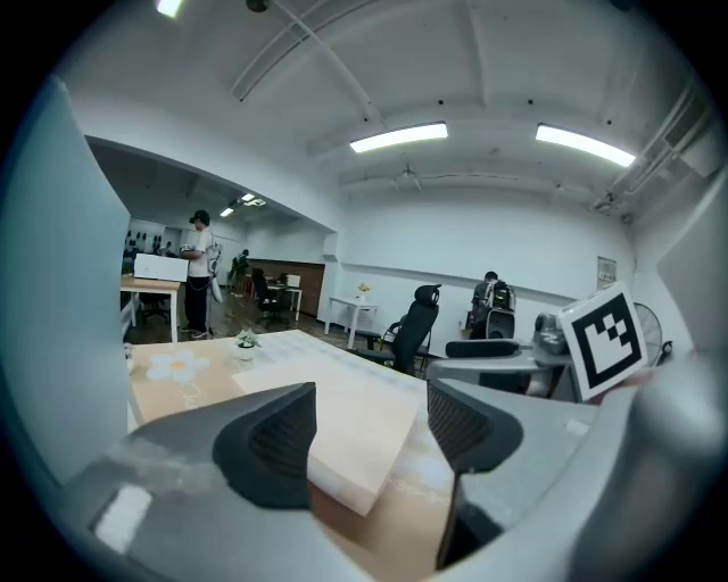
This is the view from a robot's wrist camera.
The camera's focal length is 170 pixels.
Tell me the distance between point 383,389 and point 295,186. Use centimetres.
316.5 centimetres

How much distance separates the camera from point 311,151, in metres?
2.432 metres

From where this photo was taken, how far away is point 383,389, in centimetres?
35.8 centimetres

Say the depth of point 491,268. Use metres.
2.222 metres

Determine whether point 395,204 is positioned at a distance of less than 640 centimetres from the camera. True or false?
true

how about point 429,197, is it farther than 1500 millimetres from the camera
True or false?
true

